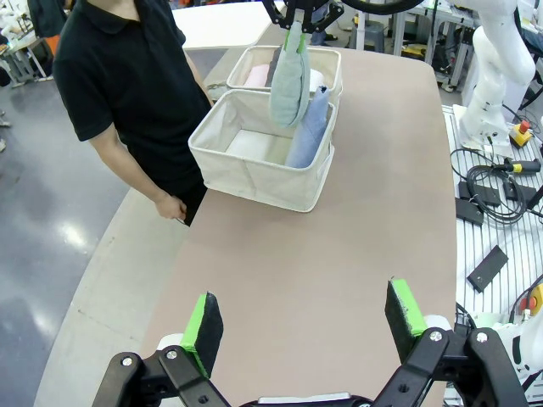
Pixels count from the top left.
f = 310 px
From the camera's viewpoint, the farther of point (123, 147) and point (445, 207) is point (123, 147).
In camera coordinates, point (391, 251) has a depth of 0.602 m.
Point (35, 91) is at a depth of 3.310 m.
Taking depth into account, point (391, 251) and point (53, 111) are 3.747 m apart.
Point (445, 207) lies at a distance from point (147, 248) of about 1.546 m.
Point (53, 111) sits 2.832 m from the camera.
The z-distance from the camera to point (262, 99) is 0.729 m.
Point (262, 99) and point (35, 91) sit about 4.488 m from each other.
